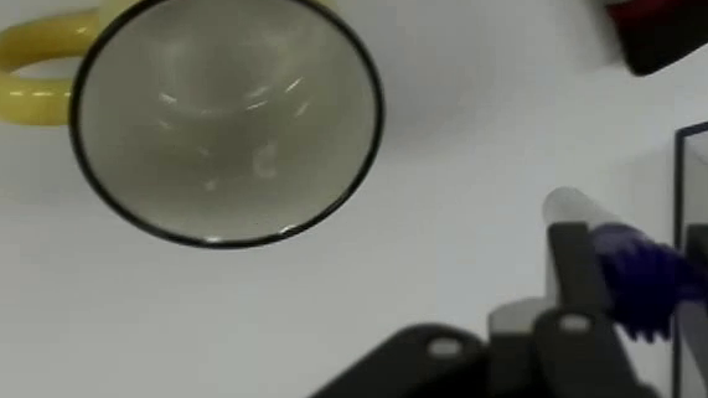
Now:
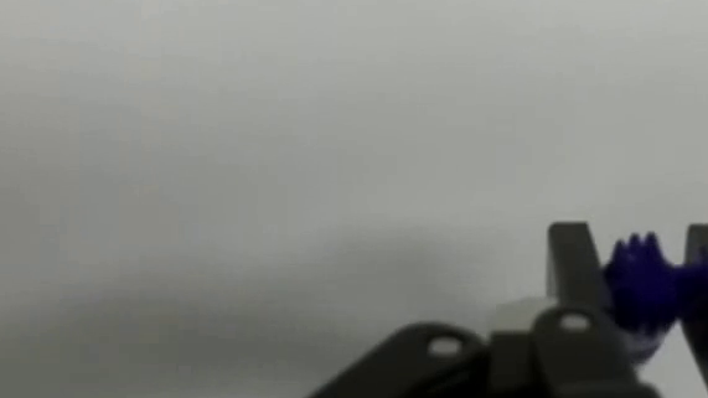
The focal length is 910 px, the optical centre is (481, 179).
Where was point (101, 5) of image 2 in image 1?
out of view
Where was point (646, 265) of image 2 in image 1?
on the gripper
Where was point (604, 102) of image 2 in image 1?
out of view
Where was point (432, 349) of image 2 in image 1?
on the gripper
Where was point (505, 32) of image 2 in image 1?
out of view
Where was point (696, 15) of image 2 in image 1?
out of view
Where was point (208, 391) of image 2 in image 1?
out of view
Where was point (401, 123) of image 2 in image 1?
out of view
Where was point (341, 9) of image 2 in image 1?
out of view
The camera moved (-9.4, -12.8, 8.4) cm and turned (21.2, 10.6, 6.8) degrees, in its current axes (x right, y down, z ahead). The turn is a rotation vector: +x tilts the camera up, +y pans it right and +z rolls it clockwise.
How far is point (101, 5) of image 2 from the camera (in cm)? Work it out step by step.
Match in image 1: out of view, so can't triangulate
Depth ≈ 18.7 cm
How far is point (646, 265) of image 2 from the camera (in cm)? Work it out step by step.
Match in image 1: it moves with the camera, so can't triangulate
Depth ≈ 15.8 cm
